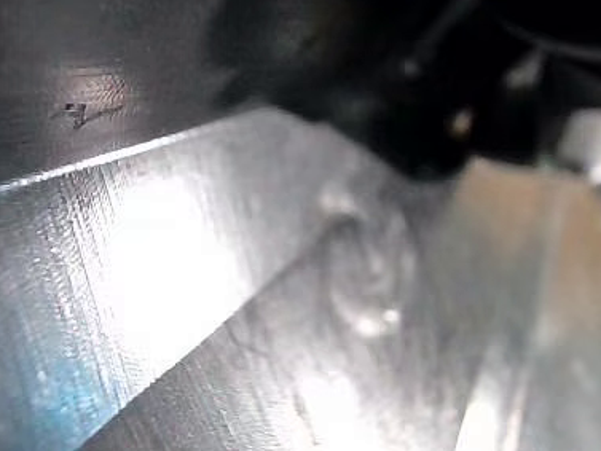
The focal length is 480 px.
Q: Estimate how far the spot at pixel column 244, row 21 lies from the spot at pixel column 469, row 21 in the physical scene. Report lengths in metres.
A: 0.057 m
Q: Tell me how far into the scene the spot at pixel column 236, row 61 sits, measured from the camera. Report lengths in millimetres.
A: 75 mm
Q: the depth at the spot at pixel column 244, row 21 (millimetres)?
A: 70 mm
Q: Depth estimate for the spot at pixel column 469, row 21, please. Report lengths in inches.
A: 4.0 in
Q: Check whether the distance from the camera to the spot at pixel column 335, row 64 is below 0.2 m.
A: yes
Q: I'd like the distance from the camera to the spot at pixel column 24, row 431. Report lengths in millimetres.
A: 53 mm
